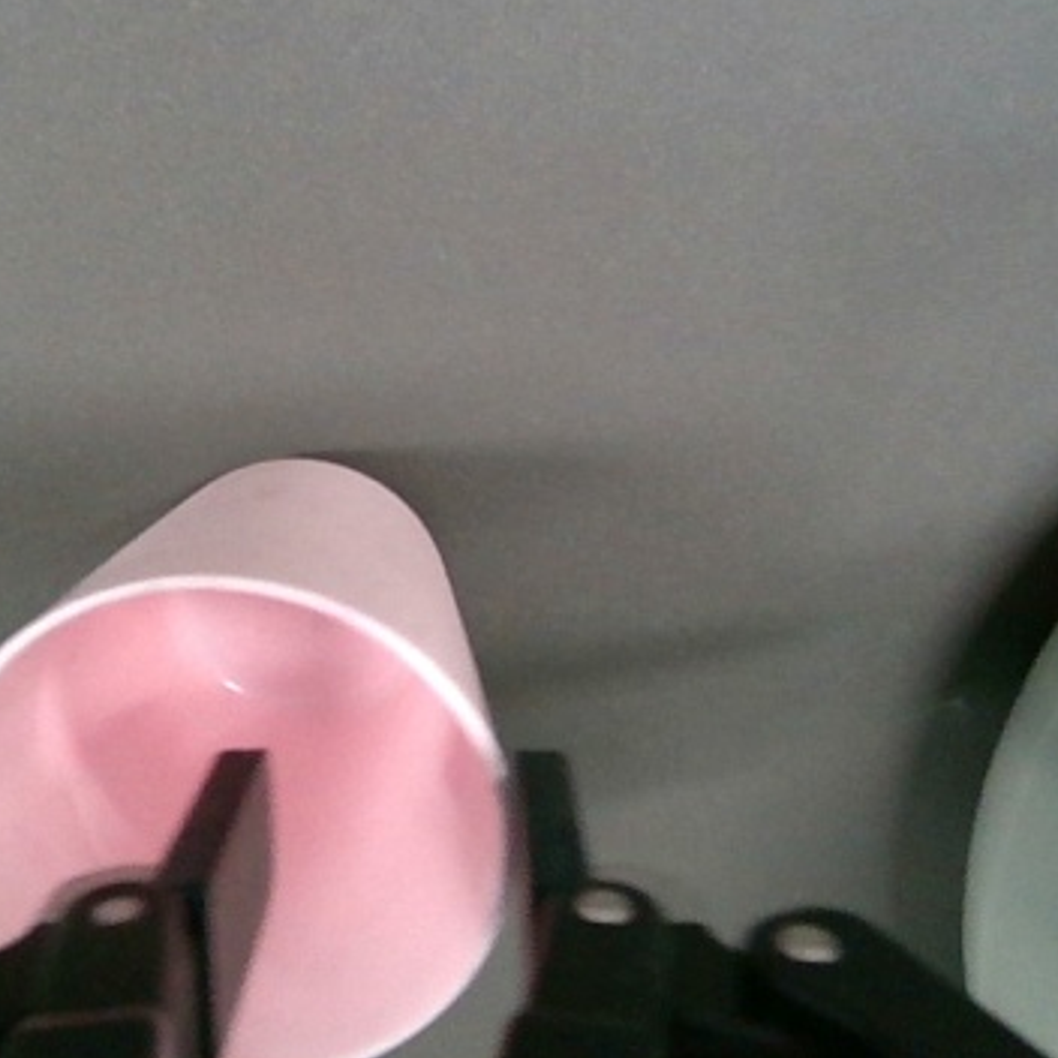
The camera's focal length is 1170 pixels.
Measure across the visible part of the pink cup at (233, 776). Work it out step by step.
True size ~ 7.1 cm
Edge pixels: (81, 586), (428, 1020)
Size in the image = sqrt((428 - 81)**2 + (1020 - 586)**2) = 556 px
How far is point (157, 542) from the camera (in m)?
0.165
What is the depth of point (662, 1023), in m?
0.099
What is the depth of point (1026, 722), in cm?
22.0
